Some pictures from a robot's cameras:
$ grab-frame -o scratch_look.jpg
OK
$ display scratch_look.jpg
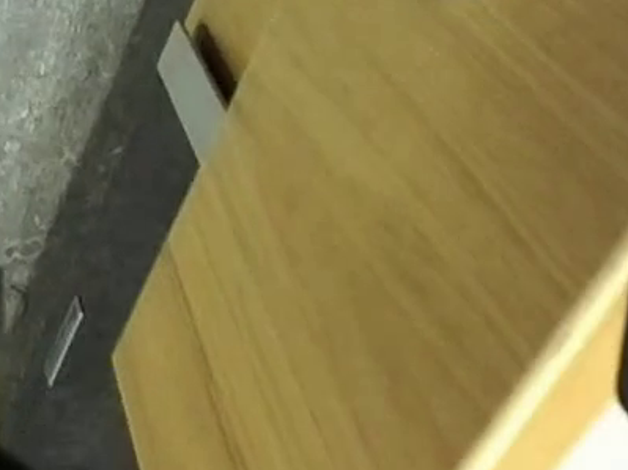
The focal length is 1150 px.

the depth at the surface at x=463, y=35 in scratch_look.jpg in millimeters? 243 mm
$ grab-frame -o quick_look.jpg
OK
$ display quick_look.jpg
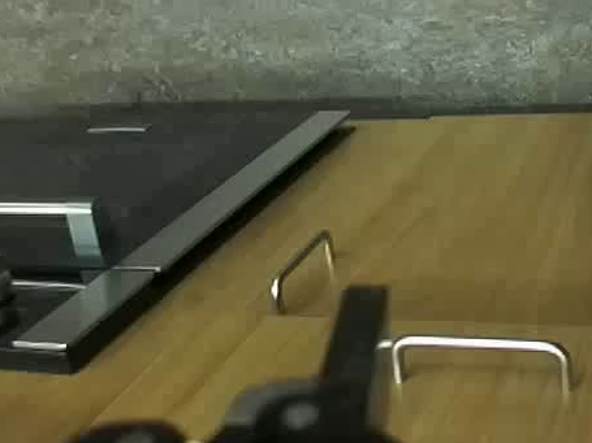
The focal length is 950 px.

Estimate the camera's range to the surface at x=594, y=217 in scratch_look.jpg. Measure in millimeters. 203 mm
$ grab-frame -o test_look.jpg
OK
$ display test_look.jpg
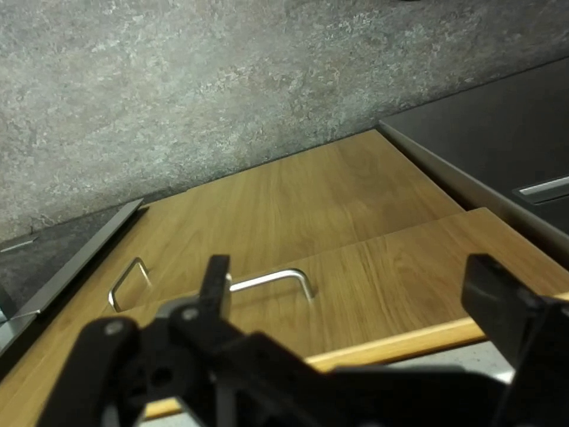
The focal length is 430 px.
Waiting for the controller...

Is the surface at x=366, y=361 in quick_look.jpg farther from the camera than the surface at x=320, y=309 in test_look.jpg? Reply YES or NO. NO
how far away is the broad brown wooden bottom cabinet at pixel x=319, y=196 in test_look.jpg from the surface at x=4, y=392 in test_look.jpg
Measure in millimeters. 479 mm
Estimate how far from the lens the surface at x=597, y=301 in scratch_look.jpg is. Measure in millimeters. 202 mm
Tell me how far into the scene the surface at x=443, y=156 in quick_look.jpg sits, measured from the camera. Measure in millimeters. 1064 mm
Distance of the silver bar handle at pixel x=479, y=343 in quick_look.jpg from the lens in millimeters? 558 mm
